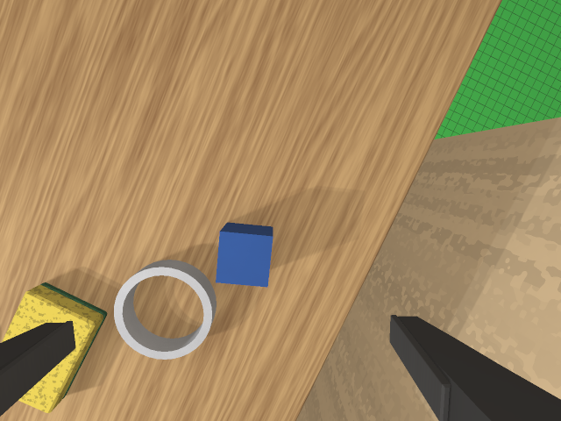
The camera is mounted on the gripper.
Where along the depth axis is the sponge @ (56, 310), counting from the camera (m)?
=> 0.295 m
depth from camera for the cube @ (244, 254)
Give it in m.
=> 0.273 m
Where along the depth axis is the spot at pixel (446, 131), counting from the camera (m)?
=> 1.130 m
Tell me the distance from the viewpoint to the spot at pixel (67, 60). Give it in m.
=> 0.290 m
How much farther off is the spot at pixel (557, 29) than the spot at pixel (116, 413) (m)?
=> 0.758 m
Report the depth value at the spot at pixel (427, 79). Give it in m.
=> 0.302 m
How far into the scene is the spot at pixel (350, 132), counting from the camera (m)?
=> 0.306 m
